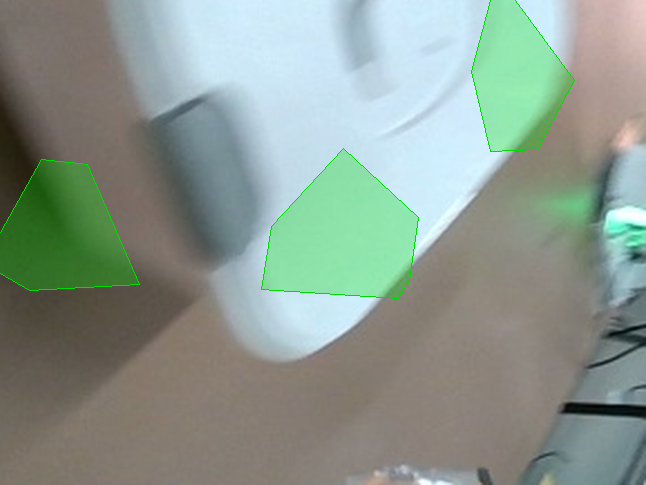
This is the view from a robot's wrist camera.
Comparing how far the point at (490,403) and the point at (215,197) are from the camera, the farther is the point at (490,403).
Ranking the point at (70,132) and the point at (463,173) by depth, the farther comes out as the point at (463,173).
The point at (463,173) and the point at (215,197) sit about 19.5 centimetres from each other.
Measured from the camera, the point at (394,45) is 42.2 centimetres away.
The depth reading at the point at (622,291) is 121.6 centimetres.
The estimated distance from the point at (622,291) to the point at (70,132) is 100.6 centimetres.
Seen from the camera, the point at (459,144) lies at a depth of 48.1 centimetres.
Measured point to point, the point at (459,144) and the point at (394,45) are 8.3 centimetres apart.
